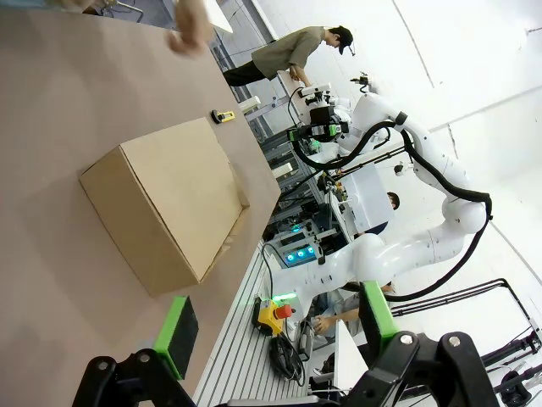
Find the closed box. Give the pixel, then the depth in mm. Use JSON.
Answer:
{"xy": [174, 204], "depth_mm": 349}

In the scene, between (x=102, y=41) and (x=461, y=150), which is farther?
(x=461, y=150)

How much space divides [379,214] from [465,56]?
266.1 cm

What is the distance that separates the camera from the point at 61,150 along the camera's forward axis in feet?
0.99

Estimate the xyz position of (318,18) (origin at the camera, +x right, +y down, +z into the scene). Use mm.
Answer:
(573, -2365, 3295)

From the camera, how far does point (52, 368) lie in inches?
7.95

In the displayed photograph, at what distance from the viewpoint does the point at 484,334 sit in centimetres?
202.2

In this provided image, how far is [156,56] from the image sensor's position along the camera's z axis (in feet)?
1.90

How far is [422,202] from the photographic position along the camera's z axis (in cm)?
378.2

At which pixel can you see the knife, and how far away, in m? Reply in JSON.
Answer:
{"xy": [224, 115], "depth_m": 0.792}

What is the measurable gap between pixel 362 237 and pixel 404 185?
10.419ft

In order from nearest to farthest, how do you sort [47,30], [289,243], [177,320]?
[177,320] < [47,30] < [289,243]

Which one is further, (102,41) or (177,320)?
(102,41)

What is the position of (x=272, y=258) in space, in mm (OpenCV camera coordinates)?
(1, 179, 1087)

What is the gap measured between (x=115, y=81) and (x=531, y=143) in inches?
197.24

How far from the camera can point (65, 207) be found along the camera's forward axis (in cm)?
28.8

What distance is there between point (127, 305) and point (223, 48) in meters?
3.65

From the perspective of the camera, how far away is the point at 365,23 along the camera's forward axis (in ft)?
10.56

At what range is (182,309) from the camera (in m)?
0.12
